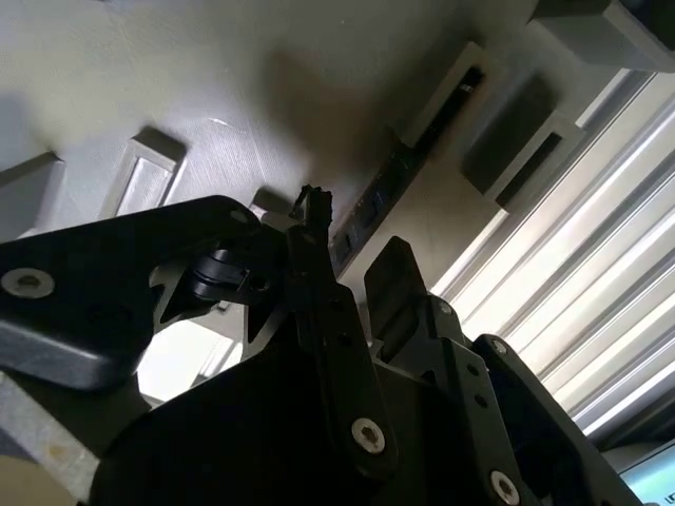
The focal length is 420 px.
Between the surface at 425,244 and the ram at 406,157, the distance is 5 centimetres.
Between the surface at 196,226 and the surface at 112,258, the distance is 2 centimetres.
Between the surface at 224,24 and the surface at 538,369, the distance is 22 centimetres.
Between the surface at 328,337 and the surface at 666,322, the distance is 22 centimetres.
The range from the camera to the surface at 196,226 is 10 centimetres.
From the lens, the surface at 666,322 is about 21 centimetres away.
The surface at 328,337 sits 8 centimetres from the camera.
